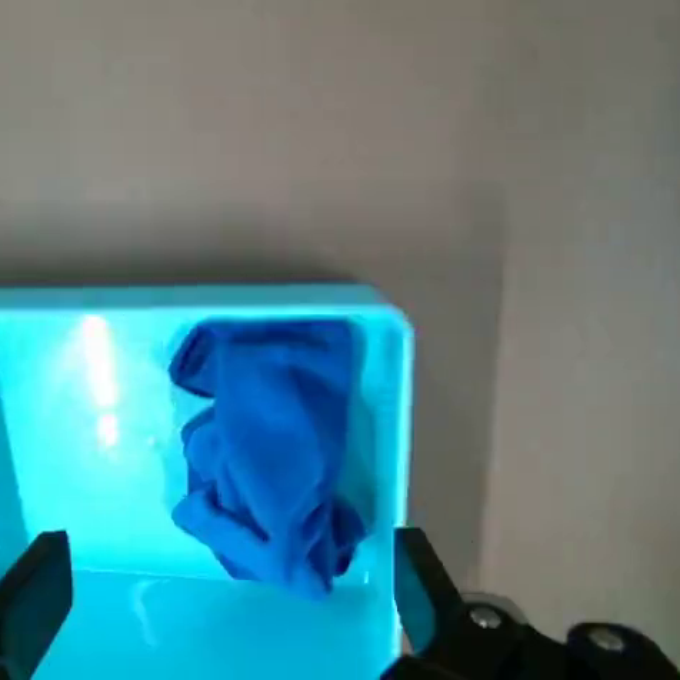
TCP to the blue rag along tool axis: 147 mm
the blue rag lateral offset from jaws: right by 6 mm
